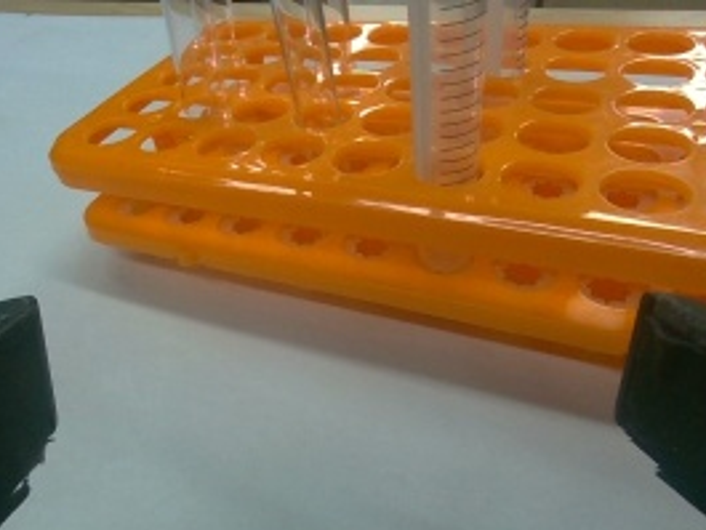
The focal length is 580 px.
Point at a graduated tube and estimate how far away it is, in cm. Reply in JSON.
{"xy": [454, 91], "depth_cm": 13.4}
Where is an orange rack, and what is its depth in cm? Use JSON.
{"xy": [555, 201], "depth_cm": 13.3}
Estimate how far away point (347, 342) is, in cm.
17.5
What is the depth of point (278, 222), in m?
0.164
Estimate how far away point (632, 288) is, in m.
0.141
